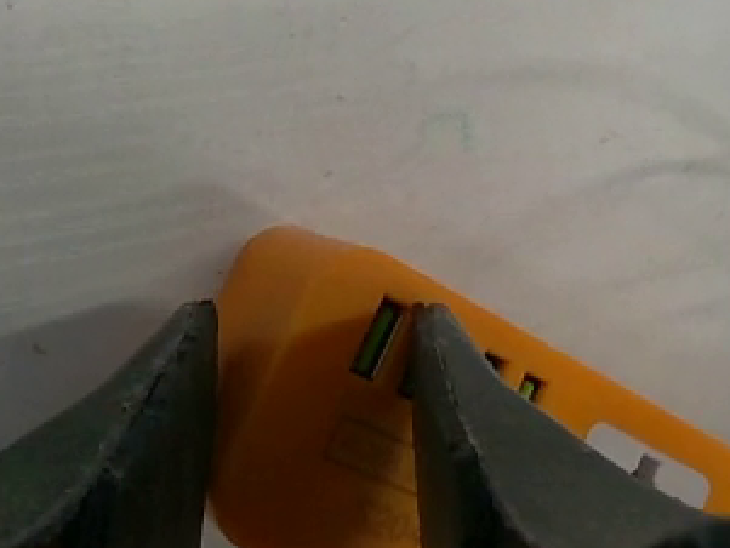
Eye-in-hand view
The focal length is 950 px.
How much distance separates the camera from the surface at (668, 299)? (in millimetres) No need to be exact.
Approximately 232mm.
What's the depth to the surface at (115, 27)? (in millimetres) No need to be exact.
147mm.
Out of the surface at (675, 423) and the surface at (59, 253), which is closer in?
Looks like the surface at (59, 253).
